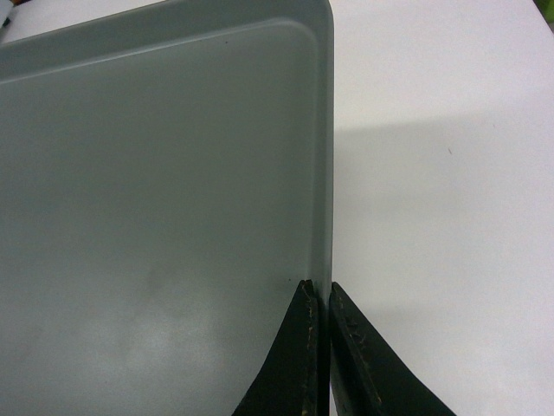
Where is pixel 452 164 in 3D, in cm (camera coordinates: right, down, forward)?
(12.2, -3.7, 25.4)

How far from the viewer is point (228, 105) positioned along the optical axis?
0.494ft

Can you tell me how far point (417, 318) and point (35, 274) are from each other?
199mm

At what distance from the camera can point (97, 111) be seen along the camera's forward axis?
0.173 meters

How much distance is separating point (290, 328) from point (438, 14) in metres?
0.360

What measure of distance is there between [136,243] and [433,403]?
0.109m

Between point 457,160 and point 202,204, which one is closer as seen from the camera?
point 202,204

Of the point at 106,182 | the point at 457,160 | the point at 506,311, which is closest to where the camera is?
the point at 106,182

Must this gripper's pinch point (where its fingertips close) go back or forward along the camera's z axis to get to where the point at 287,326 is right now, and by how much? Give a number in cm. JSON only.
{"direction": "back", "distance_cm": 2.2}

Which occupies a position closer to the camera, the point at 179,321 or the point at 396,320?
the point at 179,321

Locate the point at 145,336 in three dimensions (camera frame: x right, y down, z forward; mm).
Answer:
(-46, 40, 114)

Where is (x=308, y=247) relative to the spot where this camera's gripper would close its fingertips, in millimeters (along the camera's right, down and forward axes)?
(-1, -12, 12)

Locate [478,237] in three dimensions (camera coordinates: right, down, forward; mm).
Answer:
(125, 15, 225)

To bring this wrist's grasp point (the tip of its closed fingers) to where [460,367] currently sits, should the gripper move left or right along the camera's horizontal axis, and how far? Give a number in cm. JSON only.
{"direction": "right", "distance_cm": 9.0}

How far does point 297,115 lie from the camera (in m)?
0.138

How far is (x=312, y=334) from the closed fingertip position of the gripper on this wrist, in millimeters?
25

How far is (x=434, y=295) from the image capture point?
21.7cm

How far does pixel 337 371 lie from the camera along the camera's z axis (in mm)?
80

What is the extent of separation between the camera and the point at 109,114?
0.555 feet

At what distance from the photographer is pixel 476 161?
9.80 inches

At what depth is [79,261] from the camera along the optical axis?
0.134 metres

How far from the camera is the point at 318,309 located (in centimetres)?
8.7

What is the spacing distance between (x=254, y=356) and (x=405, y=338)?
0.452 ft

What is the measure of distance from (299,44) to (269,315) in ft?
0.384

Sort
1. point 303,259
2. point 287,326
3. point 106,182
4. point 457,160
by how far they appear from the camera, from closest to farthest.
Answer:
point 287,326 → point 303,259 → point 106,182 → point 457,160

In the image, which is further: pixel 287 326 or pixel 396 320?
pixel 396 320

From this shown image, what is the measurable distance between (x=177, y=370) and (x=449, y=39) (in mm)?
339
